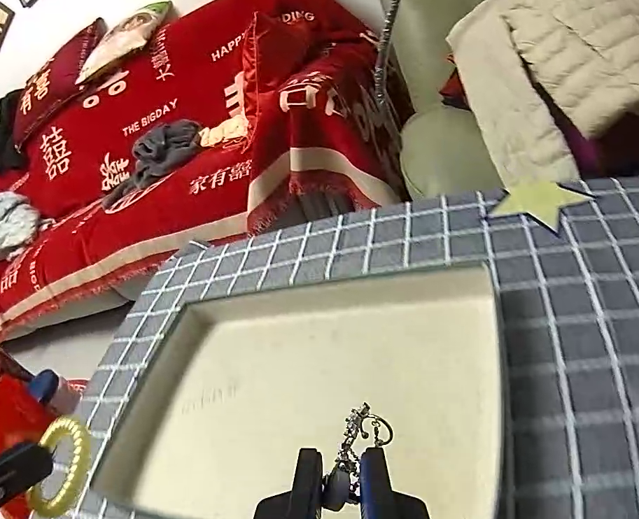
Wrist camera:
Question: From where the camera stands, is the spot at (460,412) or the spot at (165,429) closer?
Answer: the spot at (460,412)

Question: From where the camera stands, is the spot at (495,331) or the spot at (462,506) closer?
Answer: the spot at (462,506)

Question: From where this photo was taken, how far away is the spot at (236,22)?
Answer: 1432 mm

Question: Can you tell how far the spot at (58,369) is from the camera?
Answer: 1563 mm

